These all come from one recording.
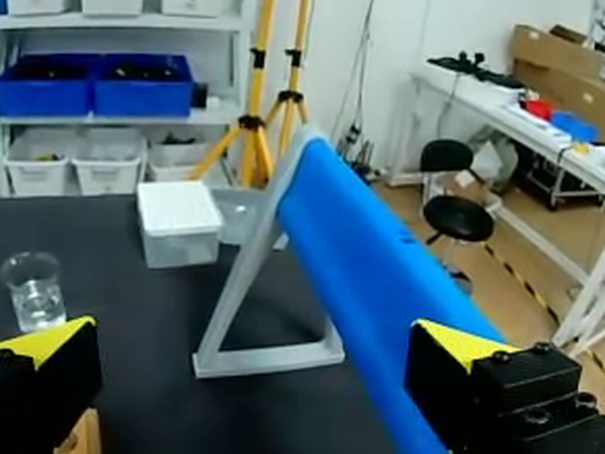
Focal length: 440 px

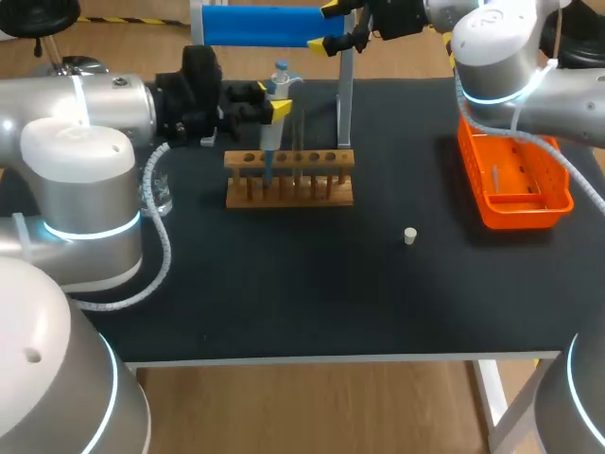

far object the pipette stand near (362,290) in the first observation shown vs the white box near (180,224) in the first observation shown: white box
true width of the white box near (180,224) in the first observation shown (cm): 10.8
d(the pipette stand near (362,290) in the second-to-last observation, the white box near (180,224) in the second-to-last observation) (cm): 38.2
